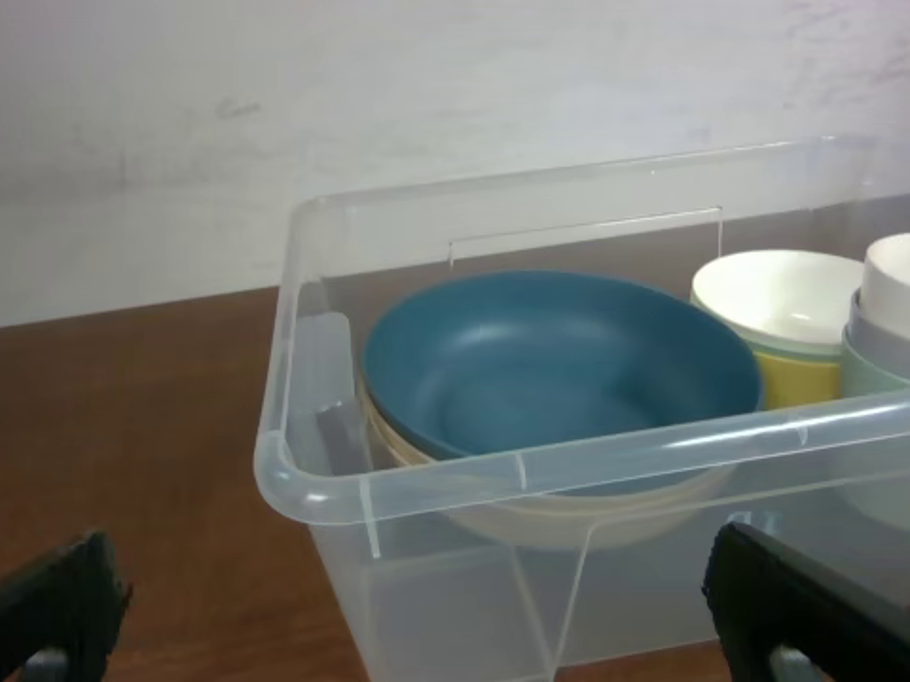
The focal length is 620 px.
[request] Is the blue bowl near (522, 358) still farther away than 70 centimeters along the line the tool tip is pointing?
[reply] no
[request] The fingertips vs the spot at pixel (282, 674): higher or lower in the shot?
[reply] higher
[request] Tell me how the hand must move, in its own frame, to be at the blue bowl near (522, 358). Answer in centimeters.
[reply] 6.5 to the right; 11.2 down; 28.1 forward
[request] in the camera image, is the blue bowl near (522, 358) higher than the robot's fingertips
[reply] yes
